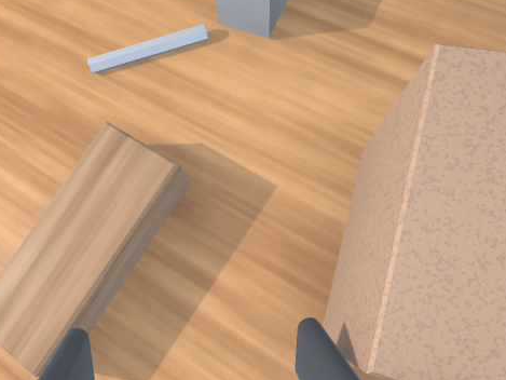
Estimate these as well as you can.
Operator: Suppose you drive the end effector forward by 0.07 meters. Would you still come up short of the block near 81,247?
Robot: Nope
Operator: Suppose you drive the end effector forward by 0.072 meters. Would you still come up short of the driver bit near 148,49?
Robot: Yep
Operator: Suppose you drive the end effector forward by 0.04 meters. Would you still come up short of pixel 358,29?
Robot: Yep
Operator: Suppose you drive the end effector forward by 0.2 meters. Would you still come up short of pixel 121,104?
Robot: Nope
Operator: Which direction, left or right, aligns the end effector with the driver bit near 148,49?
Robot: I'd say left.
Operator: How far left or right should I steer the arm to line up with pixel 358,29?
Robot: Roughly 77 millimeters to the right for pixel 358,29.
